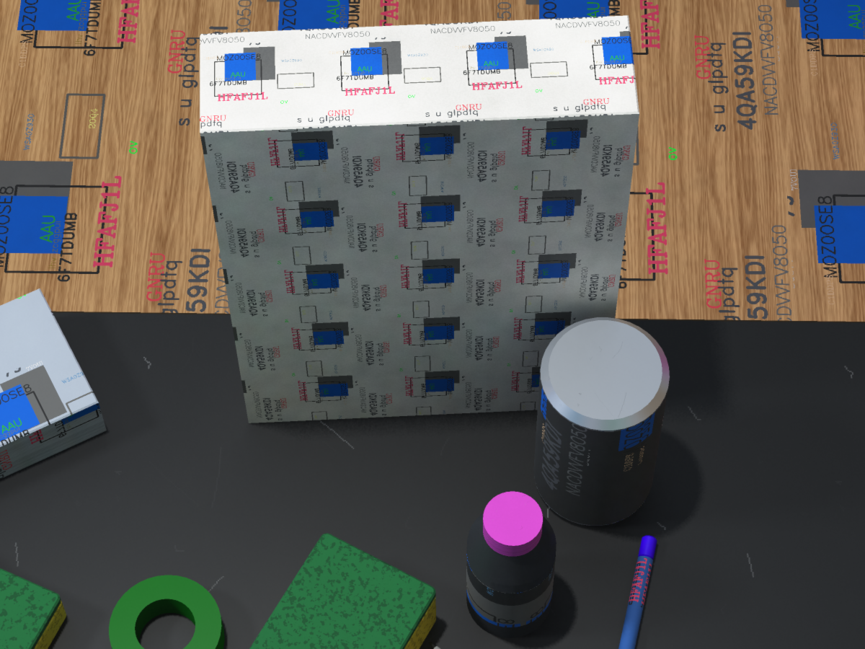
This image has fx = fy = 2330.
Looking at this photo, what's the depth of the can @ <599, 420>?
=> 1.17 m.
Is the bottle @ <510, 566> less than 2.6 m out from the lens?
=> Yes.
is the point at <56, 42> more distant from the lens than the point at <484, 568>
=> Yes.
